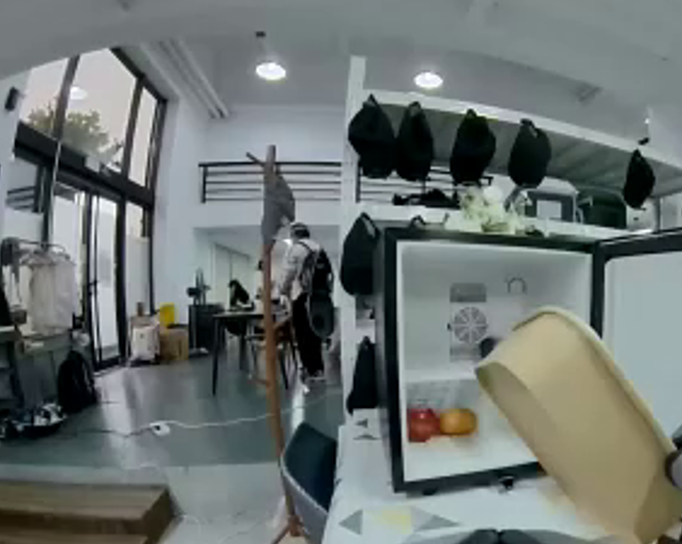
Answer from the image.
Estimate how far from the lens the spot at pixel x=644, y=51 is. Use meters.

1.84 m

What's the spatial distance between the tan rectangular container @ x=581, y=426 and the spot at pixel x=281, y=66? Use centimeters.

651 cm

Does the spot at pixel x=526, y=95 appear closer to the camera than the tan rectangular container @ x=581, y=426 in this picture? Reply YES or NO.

NO

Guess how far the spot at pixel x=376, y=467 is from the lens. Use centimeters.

75 cm

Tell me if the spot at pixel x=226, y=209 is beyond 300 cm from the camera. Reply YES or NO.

YES

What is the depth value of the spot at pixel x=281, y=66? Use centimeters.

571 cm

